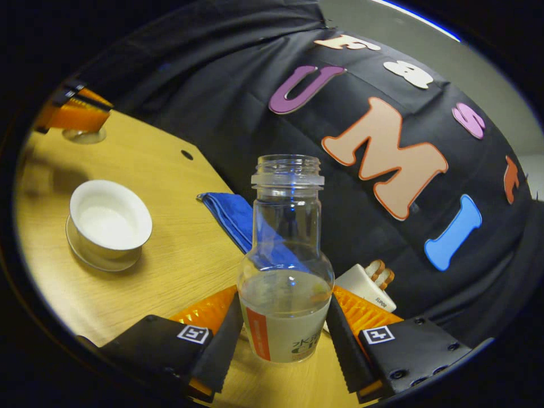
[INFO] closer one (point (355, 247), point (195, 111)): point (355, 247)
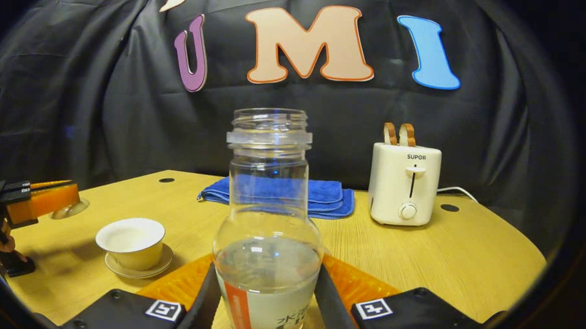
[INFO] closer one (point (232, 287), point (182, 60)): point (232, 287)
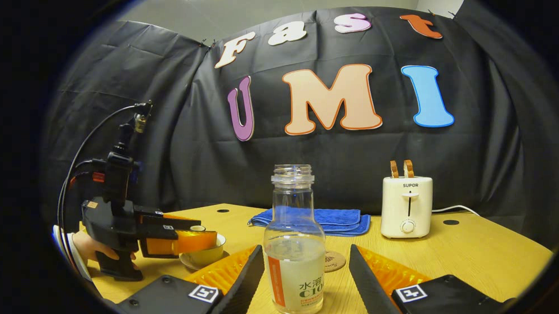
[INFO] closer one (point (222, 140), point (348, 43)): point (348, 43)
